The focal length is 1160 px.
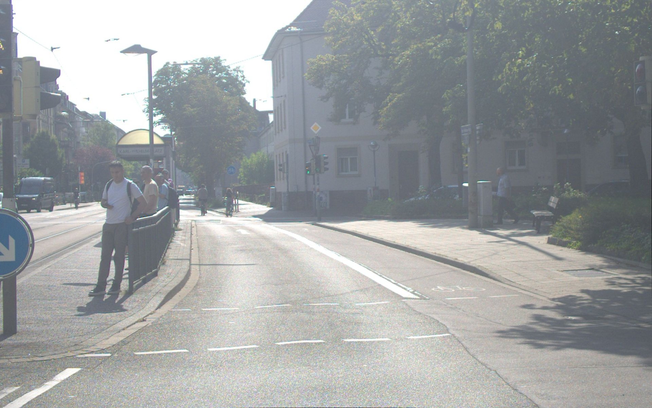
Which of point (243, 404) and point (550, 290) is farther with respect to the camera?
point (550, 290)

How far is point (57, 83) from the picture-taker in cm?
1183

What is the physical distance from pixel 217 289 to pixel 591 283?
18.6 ft

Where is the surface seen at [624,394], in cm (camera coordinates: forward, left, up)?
(831, -215, -138)

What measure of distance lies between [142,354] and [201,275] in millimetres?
9452

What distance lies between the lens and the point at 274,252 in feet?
86.9

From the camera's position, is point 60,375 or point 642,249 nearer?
point 60,375

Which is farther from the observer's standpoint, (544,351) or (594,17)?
(594,17)

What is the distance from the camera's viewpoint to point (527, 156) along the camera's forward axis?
6264 cm

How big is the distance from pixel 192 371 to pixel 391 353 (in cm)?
202

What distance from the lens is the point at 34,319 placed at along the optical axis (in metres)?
13.0

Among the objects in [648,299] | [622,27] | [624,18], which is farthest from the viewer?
[622,27]

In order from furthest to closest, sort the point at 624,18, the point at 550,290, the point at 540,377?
the point at 624,18
the point at 550,290
the point at 540,377

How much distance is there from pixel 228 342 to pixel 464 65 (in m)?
30.6

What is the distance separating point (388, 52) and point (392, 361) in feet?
165

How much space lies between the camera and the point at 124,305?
14573mm

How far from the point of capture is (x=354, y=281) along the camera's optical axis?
19.0 m

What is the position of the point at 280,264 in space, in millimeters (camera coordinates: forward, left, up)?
(22592, 839, -1246)

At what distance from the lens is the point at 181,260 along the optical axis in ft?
73.8

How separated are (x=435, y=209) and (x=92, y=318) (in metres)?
30.6

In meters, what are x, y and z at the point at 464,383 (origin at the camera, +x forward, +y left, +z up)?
(8.97, -1.08, -1.40)

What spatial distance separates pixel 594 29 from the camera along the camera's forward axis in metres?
19.5

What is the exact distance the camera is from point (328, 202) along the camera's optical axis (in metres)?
66.8
